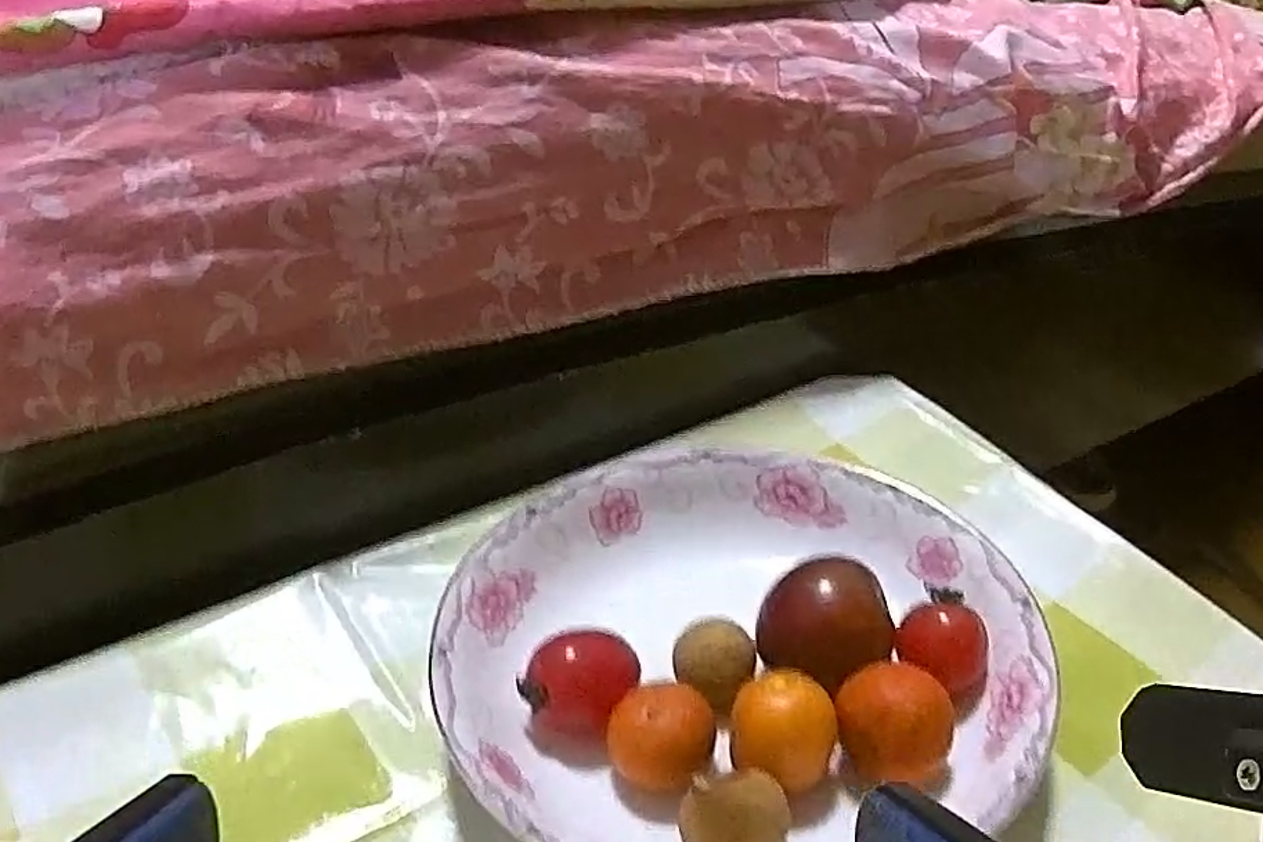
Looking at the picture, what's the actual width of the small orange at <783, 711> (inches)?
1.2 inches
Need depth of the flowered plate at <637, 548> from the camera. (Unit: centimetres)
It's roughly 35.3 centimetres from the lens.
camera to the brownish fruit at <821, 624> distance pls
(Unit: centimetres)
Maybe 28.4 centimetres.
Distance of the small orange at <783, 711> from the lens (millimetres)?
Approximately 265 millimetres.
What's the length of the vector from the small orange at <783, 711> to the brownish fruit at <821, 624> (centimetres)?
3.3 centimetres
